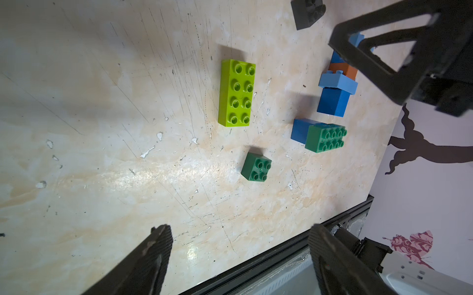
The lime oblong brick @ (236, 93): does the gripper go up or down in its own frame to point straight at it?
For pointing at the lime oblong brick @ (236, 93), the required vertical shift in gripper coordinates is up.
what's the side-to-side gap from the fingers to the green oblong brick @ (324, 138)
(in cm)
Maybe 11.2 cm right.
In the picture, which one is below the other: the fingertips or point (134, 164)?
In the picture, the fingertips are below point (134, 164).
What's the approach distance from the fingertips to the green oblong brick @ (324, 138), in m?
Approximately 0.130 m.
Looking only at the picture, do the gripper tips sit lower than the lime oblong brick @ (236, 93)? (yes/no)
Yes.
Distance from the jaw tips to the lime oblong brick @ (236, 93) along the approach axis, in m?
Close to 0.113 m.
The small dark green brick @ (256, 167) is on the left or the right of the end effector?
Right, as far as I can tell.
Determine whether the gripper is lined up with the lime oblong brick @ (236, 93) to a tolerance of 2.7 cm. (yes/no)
No
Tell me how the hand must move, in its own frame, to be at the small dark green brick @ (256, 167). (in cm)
Go 2.4 cm right, 4.0 cm down and 12.0 cm forward.
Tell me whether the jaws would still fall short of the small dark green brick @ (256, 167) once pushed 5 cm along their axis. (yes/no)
Yes
